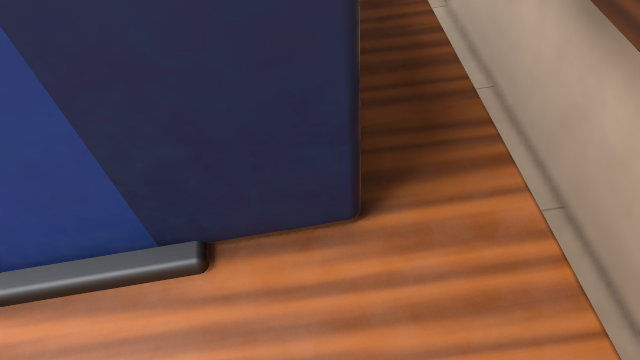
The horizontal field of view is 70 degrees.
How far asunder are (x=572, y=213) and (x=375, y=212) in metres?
1.164

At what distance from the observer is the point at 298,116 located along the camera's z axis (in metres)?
0.371

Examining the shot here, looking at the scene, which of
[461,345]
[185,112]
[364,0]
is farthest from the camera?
[364,0]

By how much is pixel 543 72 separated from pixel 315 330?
1.343 metres

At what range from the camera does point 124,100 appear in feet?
1.095

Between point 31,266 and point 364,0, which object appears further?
point 364,0

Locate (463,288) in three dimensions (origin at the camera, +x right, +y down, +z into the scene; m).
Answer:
(0.144, 0.109, 0.458)

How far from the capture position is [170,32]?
297mm

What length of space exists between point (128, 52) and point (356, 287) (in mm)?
304

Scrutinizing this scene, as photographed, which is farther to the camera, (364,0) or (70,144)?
(364,0)

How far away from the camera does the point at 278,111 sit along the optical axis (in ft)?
1.194

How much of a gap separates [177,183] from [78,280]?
17.0cm

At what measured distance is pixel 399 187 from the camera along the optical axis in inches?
21.28

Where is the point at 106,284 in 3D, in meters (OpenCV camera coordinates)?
(-0.225, 0.110, 0.479)

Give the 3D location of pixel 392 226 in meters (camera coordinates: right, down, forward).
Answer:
(0.081, 0.052, 0.509)

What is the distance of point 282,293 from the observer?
18.48 inches

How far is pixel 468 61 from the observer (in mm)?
1940

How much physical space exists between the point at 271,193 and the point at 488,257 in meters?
0.236

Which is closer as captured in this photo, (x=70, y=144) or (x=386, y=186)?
(x=70, y=144)

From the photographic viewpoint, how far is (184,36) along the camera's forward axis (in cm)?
30.0

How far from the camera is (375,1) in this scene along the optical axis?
78.6 centimetres

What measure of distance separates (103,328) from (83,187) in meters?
0.156

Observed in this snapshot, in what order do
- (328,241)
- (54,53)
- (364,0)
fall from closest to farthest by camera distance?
(54,53), (328,241), (364,0)
